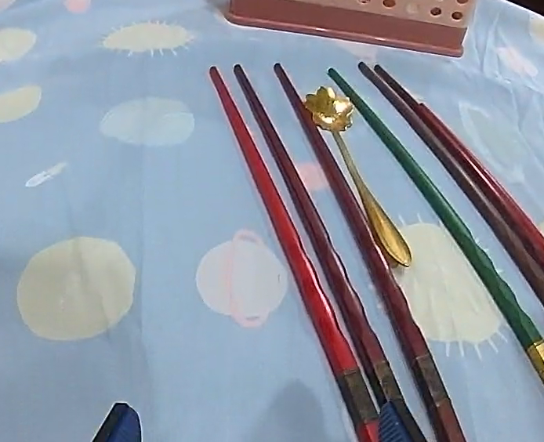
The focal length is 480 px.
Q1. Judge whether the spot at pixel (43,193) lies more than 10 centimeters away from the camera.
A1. yes

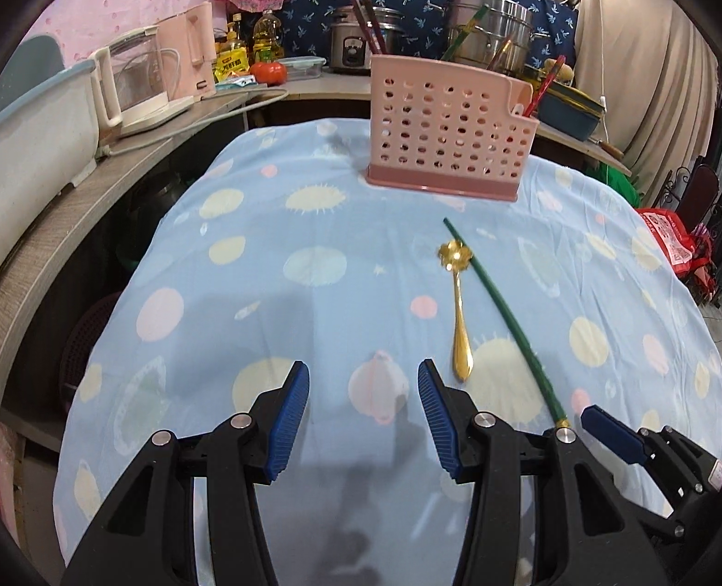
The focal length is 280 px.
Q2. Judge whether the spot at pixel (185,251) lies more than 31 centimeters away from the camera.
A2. no

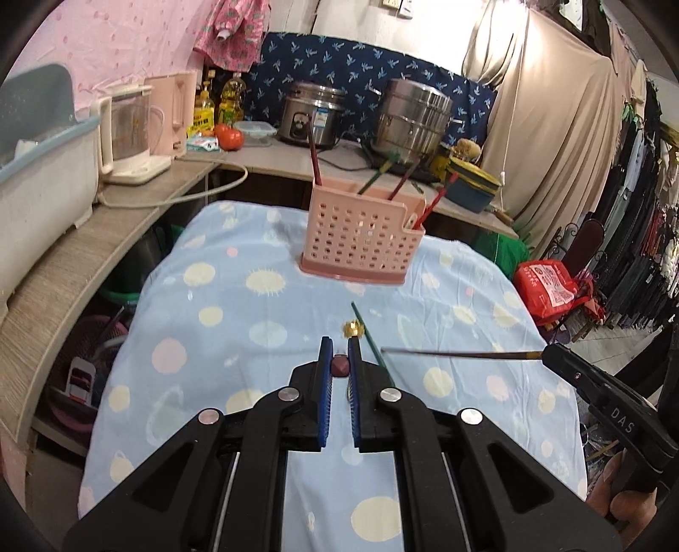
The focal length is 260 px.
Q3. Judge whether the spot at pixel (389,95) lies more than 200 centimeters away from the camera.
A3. no

